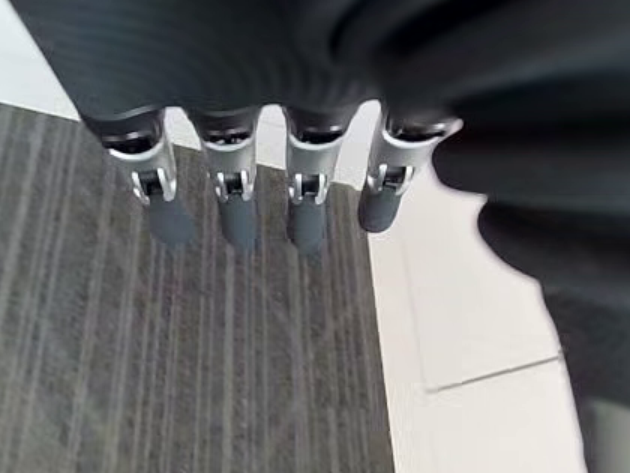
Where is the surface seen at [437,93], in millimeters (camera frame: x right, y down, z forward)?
(16, -19, 67)

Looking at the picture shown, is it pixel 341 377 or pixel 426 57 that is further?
pixel 341 377

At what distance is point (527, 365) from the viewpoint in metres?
0.543

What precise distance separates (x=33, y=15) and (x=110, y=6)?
0.040ft

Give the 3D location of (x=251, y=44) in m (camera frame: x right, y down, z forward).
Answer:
(-0.010, -0.028, 0.073)

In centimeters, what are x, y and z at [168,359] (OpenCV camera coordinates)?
(-19.0, 16.0, 58.4)

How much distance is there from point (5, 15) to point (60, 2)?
2.394ft

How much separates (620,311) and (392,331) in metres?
0.703

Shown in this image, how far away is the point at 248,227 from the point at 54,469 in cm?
48.5

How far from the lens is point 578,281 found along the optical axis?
0.066 meters

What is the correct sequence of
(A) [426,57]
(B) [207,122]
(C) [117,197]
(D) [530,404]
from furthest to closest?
(C) [117,197] > (D) [530,404] > (B) [207,122] > (A) [426,57]

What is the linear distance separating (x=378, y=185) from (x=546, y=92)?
94mm

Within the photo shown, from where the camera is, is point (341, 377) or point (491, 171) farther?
point (341, 377)

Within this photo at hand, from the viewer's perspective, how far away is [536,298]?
0.554 m

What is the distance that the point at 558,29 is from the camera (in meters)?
0.053

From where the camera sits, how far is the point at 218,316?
62.8 centimetres

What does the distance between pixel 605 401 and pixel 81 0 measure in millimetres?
95

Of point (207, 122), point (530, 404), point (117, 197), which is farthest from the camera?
point (117, 197)

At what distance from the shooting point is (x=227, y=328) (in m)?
0.627

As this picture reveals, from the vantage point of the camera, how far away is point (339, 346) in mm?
687

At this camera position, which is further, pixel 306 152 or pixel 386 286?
pixel 386 286

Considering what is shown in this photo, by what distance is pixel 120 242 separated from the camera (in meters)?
0.670

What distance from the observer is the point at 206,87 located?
8.3cm
